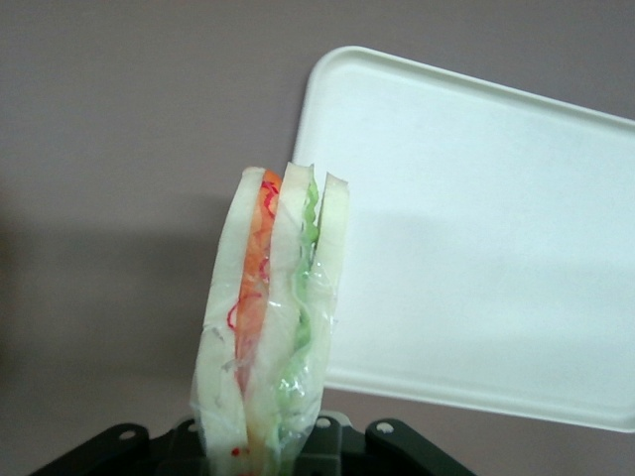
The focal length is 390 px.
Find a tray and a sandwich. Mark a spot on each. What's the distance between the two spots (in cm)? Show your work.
Tray: pixel (476, 249), depth ~ 32.8 cm
Sandwich: pixel (270, 327), depth ~ 10.6 cm
Gap in the image plane ~ 14.8 cm
Depth gap = 32.8 - 10.6 = 22.2 cm
Distance = sqrt(gap in the image plane**2 + depth gap**2) = sqrt(14.8**2 + 22.2**2) = 26.7 cm
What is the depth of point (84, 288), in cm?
30.0
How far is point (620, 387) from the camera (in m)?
0.357
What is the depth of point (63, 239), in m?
0.295
